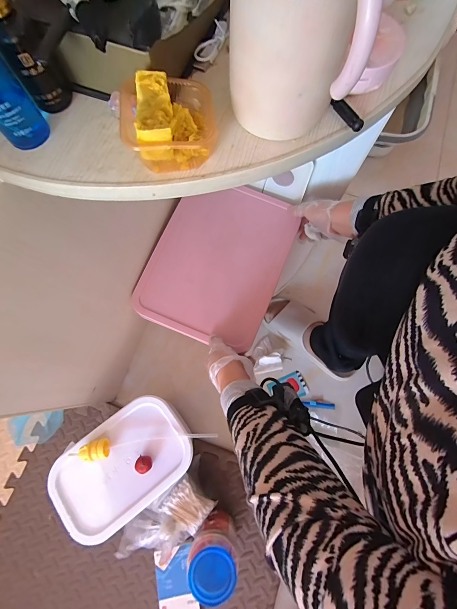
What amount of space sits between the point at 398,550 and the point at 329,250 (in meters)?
0.712

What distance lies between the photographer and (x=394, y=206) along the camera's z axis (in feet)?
1.405

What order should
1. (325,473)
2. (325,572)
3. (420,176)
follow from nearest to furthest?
(325,572), (325,473), (420,176)

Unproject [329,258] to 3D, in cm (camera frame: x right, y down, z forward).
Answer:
(28.5, -13.0, 78.7)

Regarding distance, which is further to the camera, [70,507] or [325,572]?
[70,507]

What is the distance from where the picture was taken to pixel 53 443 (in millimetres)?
640

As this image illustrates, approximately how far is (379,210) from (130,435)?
590 millimetres

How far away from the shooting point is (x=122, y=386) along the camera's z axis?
0.693 m

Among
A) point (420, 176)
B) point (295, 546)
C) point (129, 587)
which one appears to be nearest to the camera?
point (295, 546)

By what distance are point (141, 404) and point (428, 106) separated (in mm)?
1048

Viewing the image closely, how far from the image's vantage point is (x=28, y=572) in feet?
1.880

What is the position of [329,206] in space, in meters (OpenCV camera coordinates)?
(0.190, -0.184, 0.527)

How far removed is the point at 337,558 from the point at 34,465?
0.694 m

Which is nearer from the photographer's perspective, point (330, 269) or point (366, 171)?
point (330, 269)

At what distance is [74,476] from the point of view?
50.4cm

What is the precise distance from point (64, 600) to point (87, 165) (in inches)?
31.90

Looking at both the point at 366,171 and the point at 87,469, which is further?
the point at 366,171

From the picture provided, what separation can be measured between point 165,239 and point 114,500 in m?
0.513

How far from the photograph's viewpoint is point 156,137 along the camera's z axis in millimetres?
200

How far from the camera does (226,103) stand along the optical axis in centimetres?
25.2

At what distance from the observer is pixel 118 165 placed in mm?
238

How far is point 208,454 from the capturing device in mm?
634

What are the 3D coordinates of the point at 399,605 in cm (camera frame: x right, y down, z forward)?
(9.0, 15.8, 14.7)
